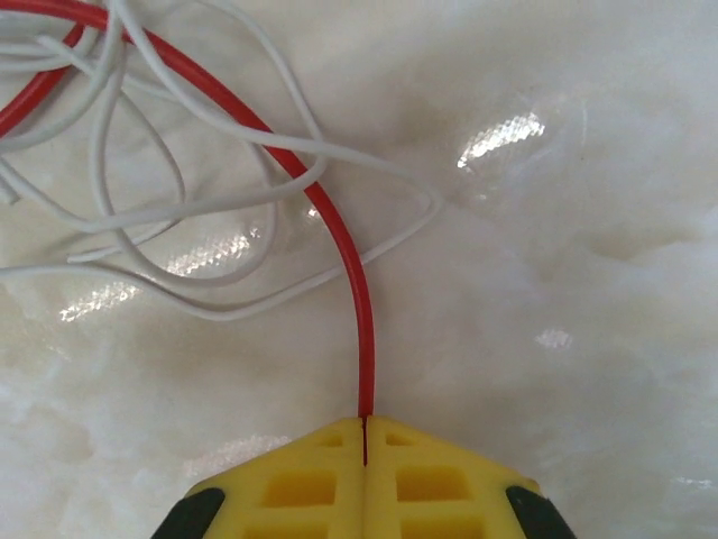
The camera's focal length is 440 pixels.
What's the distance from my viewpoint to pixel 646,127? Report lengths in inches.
Around 3.3 inches
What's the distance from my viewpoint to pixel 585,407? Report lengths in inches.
Around 3.7 inches
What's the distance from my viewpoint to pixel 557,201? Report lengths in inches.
Around 3.4 inches
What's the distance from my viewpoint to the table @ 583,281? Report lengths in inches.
Around 3.5 inches
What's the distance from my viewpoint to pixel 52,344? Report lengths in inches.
Around 3.8 inches
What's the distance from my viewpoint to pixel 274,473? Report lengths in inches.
Around 2.8 inches
